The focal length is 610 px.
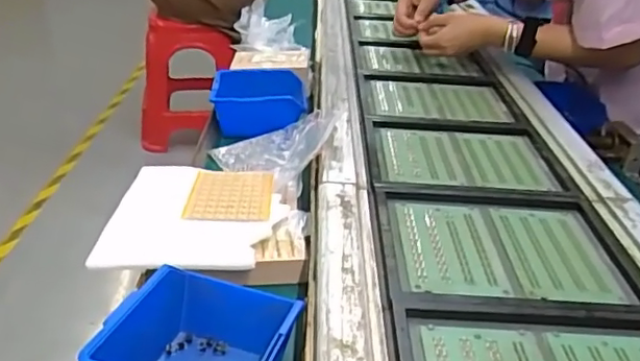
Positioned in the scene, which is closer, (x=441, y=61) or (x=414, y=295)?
(x=414, y=295)

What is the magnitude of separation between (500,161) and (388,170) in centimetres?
15.4

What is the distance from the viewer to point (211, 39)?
6.761ft

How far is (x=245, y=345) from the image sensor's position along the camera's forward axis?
49.7 cm

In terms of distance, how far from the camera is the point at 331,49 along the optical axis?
1015mm

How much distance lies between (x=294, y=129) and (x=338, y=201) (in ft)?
0.44

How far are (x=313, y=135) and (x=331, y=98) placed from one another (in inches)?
6.02

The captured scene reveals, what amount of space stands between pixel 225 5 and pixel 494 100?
1.33m

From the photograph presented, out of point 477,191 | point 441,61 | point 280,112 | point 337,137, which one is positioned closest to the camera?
point 477,191

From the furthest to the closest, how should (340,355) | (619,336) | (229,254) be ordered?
(229,254) > (619,336) > (340,355)

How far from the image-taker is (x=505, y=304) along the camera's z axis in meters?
0.48

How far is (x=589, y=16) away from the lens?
0.83 m

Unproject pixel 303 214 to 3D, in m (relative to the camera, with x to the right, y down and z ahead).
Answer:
(-0.017, 0.035, 0.634)

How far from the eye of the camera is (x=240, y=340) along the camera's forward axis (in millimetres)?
499

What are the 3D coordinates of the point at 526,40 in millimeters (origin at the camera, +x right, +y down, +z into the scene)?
(317, -215, 933)

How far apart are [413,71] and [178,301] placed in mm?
591

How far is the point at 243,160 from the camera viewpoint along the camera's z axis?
78.5 cm

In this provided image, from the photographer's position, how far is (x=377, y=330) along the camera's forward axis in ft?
1.45

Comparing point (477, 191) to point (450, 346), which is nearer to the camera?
point (450, 346)

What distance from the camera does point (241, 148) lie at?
0.80 meters

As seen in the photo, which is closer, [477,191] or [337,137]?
[477,191]

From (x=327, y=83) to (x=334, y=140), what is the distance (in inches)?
7.49

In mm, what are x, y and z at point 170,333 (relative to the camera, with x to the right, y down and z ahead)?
(-122, 124, 496)
